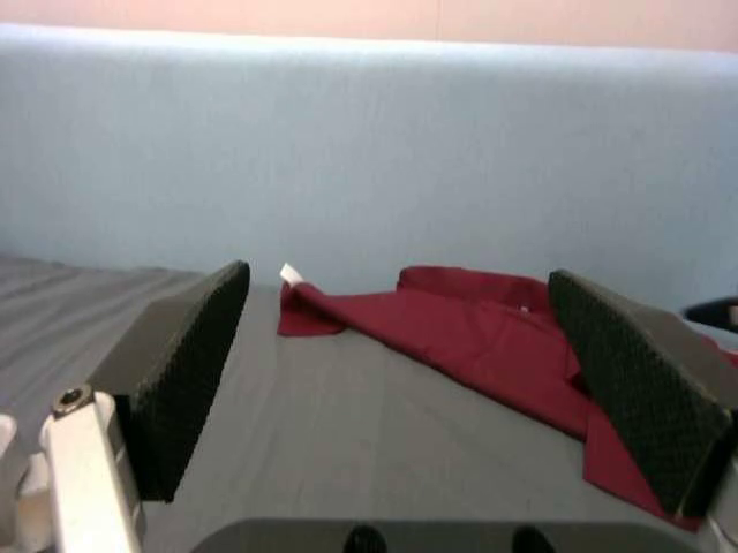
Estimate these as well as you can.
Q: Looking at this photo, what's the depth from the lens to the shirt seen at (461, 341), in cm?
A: ~45.6 centimetres
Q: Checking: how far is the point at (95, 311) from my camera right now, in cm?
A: ~49.4 centimetres
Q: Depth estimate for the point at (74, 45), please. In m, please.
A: ~0.483 metres
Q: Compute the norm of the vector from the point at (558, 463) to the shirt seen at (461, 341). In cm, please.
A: ~14.7 centimetres
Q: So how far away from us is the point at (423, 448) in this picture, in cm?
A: ~35.4 centimetres
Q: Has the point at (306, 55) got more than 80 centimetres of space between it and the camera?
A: no
